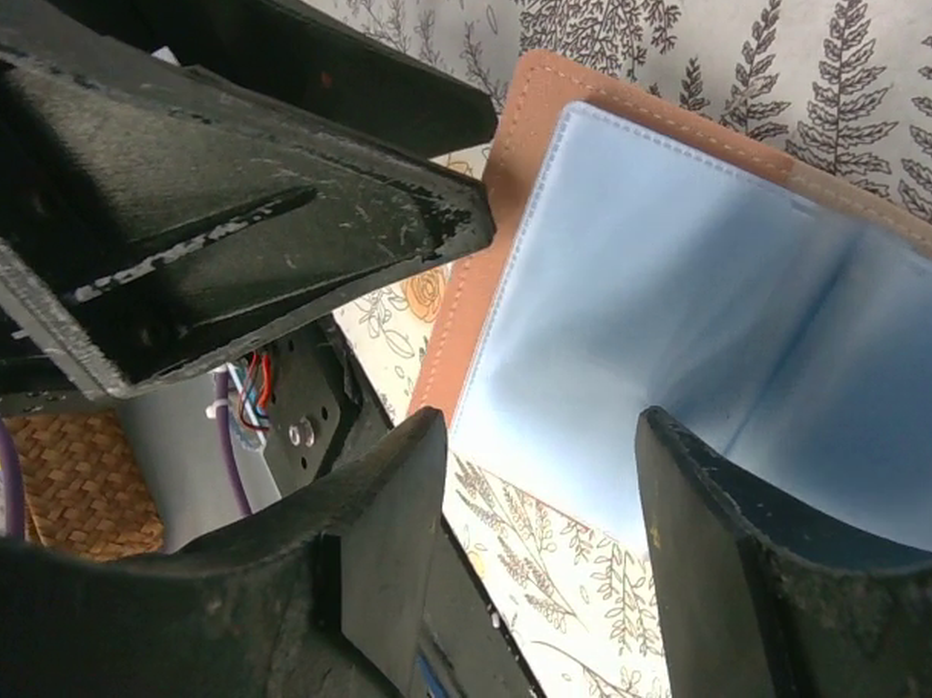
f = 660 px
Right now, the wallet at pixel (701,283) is 46 mm from the gripper tips.
